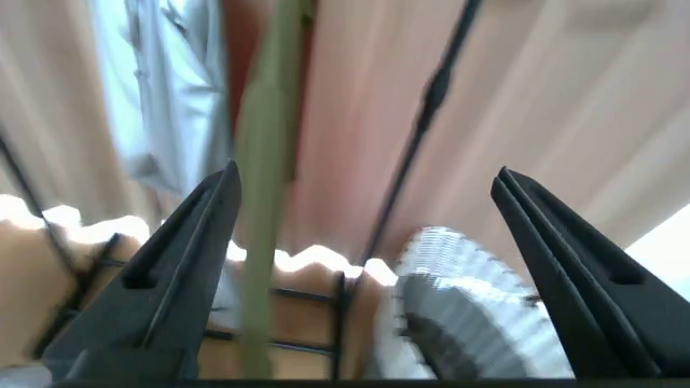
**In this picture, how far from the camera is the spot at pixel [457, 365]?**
920 mm

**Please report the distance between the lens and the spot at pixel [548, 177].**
868 mm

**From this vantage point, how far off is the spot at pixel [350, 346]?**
1011 mm

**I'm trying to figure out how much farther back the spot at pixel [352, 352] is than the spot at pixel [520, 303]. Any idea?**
232 mm

